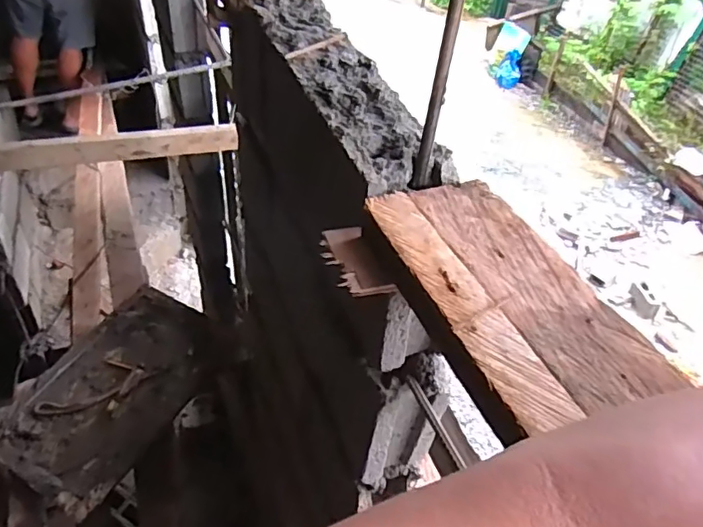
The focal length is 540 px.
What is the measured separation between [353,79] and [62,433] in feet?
4.282

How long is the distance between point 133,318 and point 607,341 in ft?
4.990

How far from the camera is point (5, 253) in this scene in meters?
2.222

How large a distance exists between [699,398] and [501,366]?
0.105 meters

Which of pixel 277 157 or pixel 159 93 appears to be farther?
pixel 159 93

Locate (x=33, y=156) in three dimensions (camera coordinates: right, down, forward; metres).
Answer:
(-0.629, -0.212, 1.075)

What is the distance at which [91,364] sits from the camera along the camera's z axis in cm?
154.9

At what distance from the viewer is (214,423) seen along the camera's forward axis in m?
2.453

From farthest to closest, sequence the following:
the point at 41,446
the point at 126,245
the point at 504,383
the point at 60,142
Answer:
the point at 126,245 → the point at 41,446 → the point at 60,142 → the point at 504,383

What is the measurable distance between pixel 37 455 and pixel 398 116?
136.0 centimetres

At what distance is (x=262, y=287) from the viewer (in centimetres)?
106.4

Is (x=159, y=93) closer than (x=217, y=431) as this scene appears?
No

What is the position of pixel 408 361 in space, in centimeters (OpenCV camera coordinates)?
(6.1, 10.4, 57.4)

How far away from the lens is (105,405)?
1.474 metres

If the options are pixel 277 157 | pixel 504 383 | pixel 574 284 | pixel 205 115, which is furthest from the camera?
pixel 205 115

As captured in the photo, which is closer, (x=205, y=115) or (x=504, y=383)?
(x=504, y=383)

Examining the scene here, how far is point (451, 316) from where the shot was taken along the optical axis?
361 mm

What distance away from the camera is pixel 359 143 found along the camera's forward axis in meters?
0.500

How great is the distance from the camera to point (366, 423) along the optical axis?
2.004ft

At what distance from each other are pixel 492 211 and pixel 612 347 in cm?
14.9

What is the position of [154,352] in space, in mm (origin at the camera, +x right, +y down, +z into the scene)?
(-578, 261, 1590)

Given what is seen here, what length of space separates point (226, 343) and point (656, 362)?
1417 millimetres

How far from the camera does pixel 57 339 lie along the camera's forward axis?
2.545 meters
